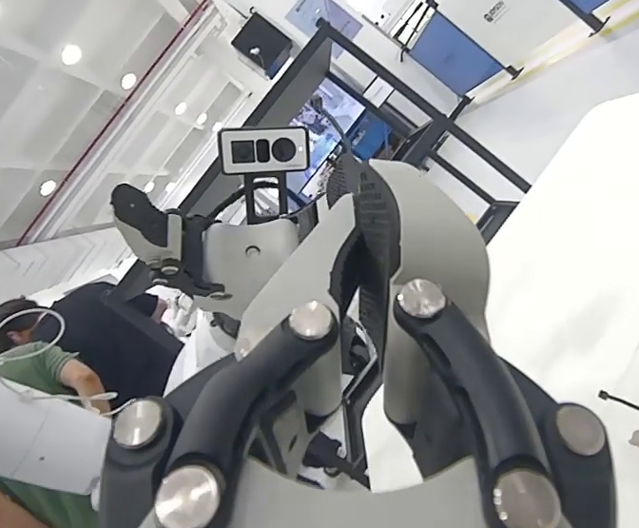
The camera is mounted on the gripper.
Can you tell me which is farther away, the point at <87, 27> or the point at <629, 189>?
The point at <87, 27>
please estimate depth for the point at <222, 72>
14.8 ft
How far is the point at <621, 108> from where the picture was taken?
1.8 ft
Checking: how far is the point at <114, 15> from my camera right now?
11.6 ft
